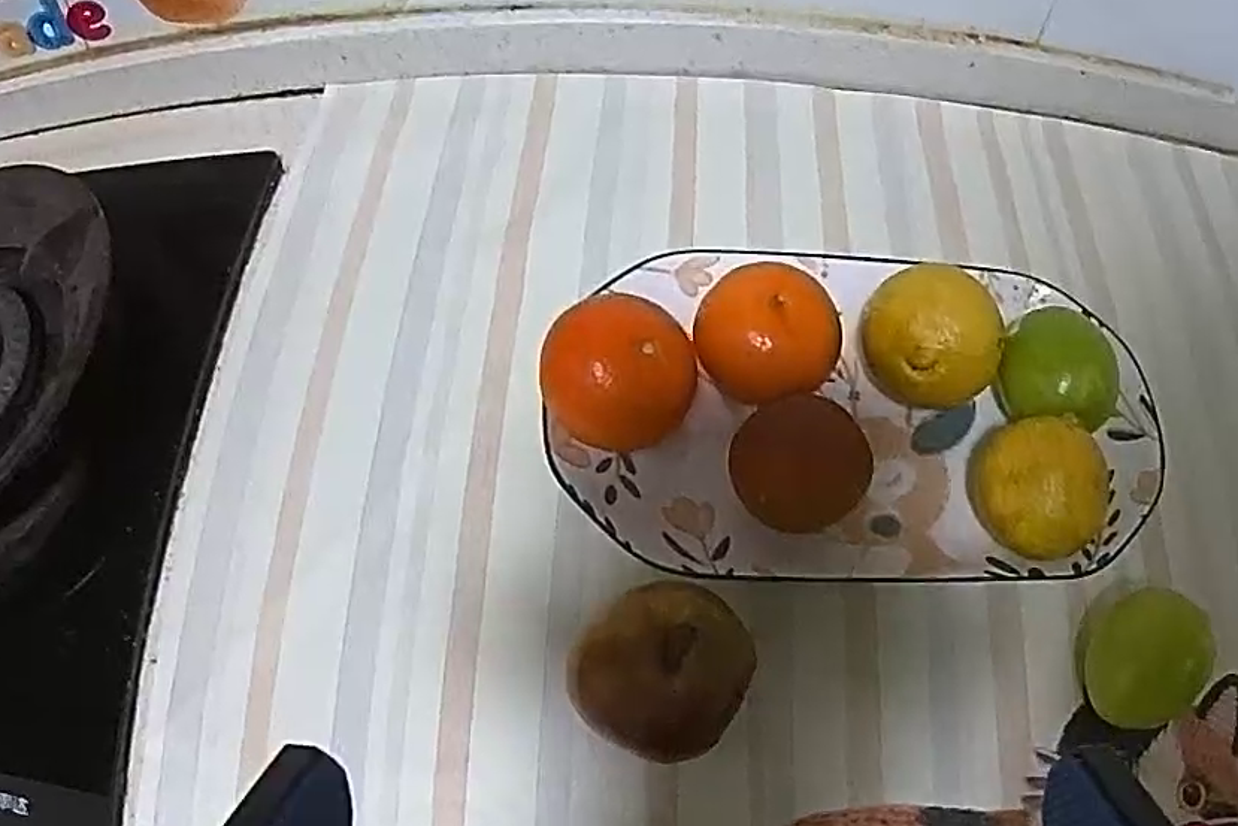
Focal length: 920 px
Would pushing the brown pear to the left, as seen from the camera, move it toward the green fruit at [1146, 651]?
No.

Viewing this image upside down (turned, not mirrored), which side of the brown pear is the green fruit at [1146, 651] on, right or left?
Left.

